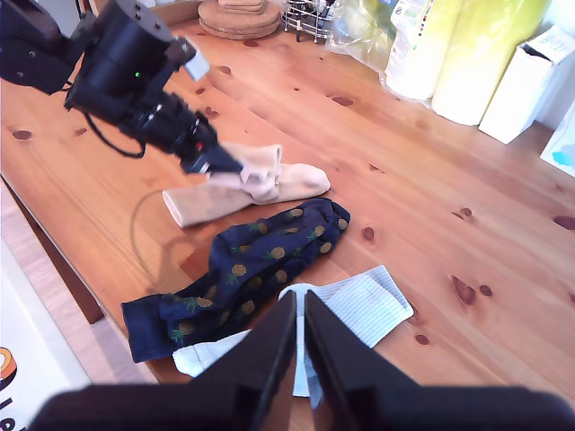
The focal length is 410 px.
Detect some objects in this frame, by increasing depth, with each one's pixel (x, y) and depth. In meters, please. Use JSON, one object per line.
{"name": "white cardboard box", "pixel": [38, 364], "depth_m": 0.370}
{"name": "light blue sock", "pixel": [369, 303], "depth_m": 0.430}
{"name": "paper towel roll", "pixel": [486, 34], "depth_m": 0.614}
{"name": "white cardboard box", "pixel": [516, 103], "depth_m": 0.639}
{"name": "paper towel roll", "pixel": [425, 30], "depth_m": 0.659}
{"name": "clear plastic bag", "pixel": [455, 54], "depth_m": 0.668}
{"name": "wire basket", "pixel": [313, 17], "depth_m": 0.898}

